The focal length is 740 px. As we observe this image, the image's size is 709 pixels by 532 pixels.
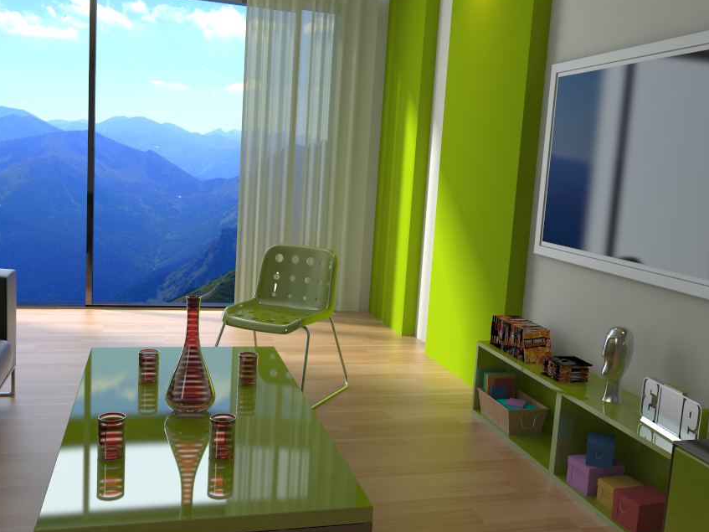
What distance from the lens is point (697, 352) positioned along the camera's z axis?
2625 millimetres

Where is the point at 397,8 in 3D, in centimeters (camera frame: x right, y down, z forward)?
(33, -200, 579)

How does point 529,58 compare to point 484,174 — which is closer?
point 529,58

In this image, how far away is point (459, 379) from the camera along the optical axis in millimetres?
4420

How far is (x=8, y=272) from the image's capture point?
3.49 metres

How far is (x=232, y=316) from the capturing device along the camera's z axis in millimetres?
3818

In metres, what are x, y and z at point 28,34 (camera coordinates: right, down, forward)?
(-4.66, -3.31, 10.84)

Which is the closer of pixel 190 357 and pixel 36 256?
pixel 190 357

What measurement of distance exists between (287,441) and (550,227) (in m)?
1.86

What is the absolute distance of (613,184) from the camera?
3.09 meters

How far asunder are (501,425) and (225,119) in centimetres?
920

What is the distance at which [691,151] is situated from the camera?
264cm

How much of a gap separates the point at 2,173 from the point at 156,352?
9312 mm

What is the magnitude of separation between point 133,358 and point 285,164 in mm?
2941

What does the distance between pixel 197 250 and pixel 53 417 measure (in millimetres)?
8709

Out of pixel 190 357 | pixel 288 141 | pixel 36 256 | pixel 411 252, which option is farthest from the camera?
pixel 36 256

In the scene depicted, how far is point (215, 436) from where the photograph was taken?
2153 mm

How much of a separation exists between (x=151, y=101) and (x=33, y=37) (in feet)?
5.96

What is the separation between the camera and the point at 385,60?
19.8ft

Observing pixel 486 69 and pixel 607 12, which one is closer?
pixel 607 12

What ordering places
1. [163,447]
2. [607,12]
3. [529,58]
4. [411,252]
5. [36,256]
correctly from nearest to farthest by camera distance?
[163,447] < [607,12] < [529,58] < [411,252] < [36,256]

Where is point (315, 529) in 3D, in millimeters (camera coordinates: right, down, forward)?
(-100, 670, 1892)

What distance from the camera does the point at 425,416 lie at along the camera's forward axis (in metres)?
3.70
